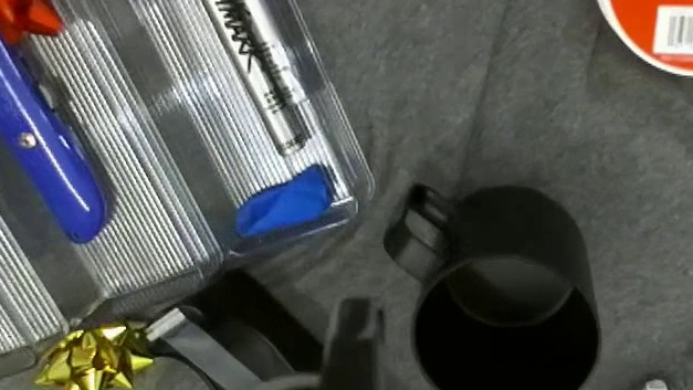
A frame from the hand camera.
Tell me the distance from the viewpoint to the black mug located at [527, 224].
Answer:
Roughly 38.0 centimeters.
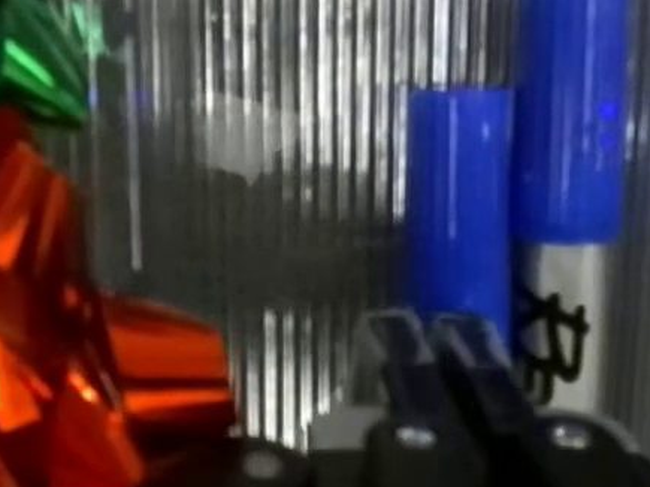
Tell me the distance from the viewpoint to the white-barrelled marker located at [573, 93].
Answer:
Roughly 17.1 centimeters.
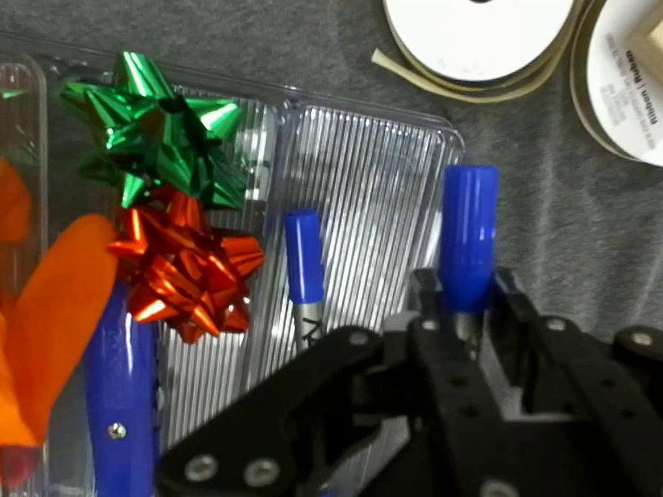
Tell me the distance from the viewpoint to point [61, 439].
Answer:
Roughly 27.1 centimeters.
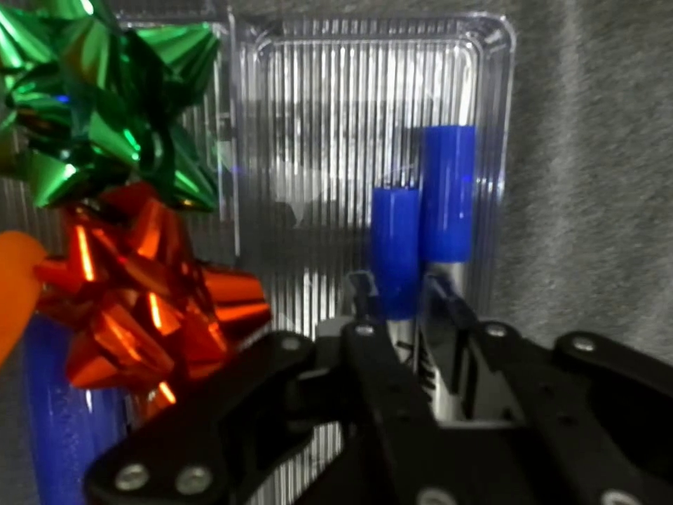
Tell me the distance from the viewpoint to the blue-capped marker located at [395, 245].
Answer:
Roughly 17.1 centimeters.
